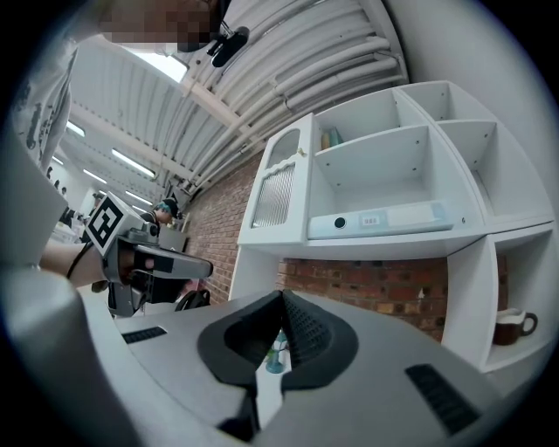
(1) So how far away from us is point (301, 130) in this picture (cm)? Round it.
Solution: About 54 cm.
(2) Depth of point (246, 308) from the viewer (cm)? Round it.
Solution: About 7 cm.
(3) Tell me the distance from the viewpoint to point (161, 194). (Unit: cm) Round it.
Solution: About 379 cm.
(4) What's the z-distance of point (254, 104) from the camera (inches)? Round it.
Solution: About 42 in.
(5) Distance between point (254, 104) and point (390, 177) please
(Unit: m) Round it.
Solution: About 1.38 m.
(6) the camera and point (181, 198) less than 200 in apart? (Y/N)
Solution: Y.
